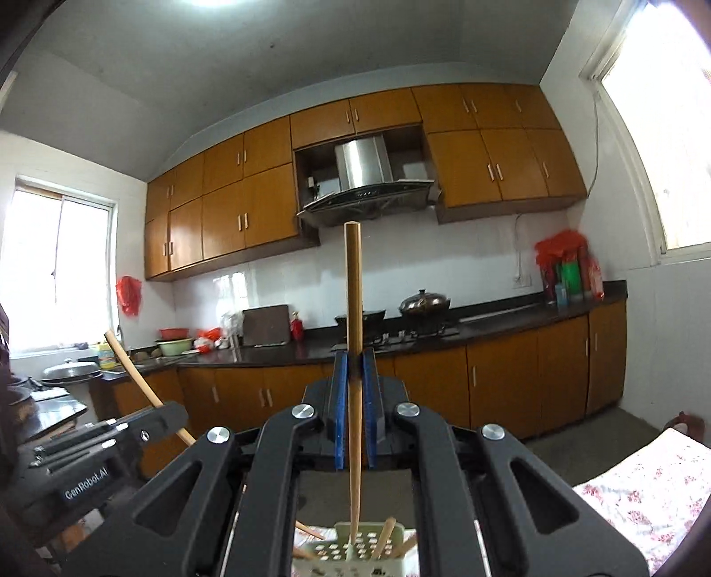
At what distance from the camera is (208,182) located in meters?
1.87

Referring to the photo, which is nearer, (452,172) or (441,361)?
(441,361)

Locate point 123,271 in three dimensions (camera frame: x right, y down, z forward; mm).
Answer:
(-2020, -145, 1756)

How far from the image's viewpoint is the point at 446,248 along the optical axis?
74.87 inches

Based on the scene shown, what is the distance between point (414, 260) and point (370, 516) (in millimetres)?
1655

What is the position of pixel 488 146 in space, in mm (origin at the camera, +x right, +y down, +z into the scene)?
(878, -937, 1483)

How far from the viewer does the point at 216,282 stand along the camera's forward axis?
2273mm

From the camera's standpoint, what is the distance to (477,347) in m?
1.29

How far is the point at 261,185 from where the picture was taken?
1.77 meters

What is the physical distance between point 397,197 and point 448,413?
129.9 centimetres

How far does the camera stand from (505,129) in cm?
145.7

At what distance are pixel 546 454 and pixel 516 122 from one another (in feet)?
7.06

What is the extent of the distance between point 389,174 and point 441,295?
848 millimetres

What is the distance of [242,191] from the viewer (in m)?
1.80

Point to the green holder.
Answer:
(351, 548)

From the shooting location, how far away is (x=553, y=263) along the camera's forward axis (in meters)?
1.58

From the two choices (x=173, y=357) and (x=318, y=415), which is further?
(x=173, y=357)

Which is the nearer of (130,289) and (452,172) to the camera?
(452,172)
